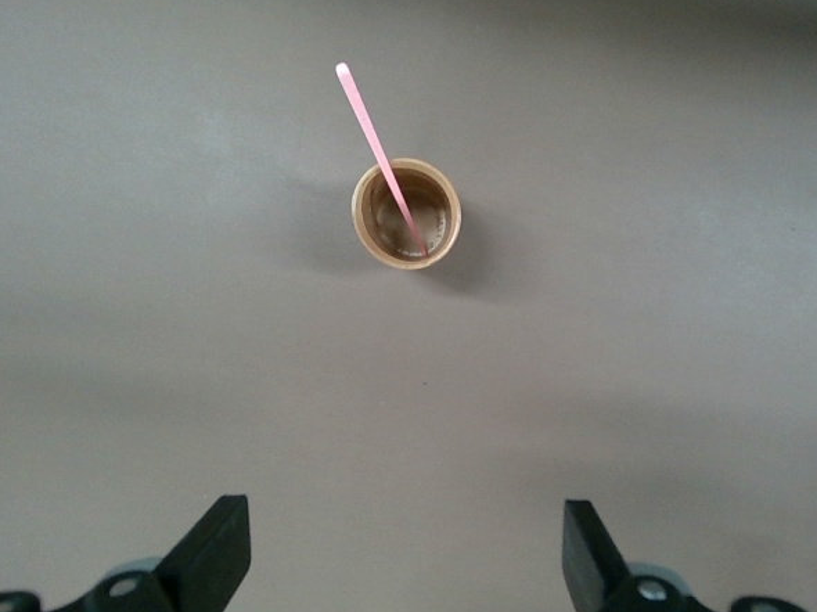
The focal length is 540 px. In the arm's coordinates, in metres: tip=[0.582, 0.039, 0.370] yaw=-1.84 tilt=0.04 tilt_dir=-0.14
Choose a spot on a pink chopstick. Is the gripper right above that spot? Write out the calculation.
Pink chopstick: pixel (342, 71)
Going straight down, the gripper lands at: (434, 346)
Offset right in the picture ≈ -0.047 m
Offset up in the picture ≈ 0.190 m
Picture right, in the arm's axes = (cos(yaw), sin(yaw)) = (cos(-1.84), sin(-1.84)) = (-0.266, -0.964)
Picture up, in the arm's axes = (-sin(yaw), cos(yaw)) = (0.964, -0.266)
Move = offset right × picture right + offset up × picture up = -0.047 × (-0.266, -0.964) + 0.190 × (0.964, -0.266) = (0.196, -0.005) m
Goal = tip + move = (0.582, 0.039) + (0.196, -0.005) = (0.778, 0.034) m
Distance to move = √(0.196² + (-0.005)²) = 0.196 m
Lined up (within 0.02 m)? 0.196 ≥ 0.02, so no
